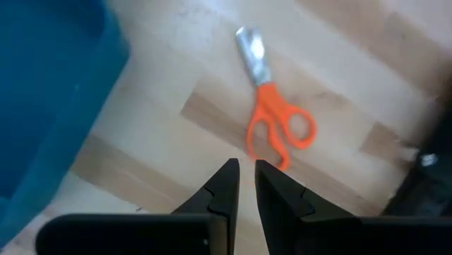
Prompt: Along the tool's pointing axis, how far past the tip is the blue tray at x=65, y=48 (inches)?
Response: about 4 in

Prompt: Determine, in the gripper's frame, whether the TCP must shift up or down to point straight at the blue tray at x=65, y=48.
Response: up

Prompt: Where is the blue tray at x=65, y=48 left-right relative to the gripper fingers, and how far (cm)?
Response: left: 14 cm

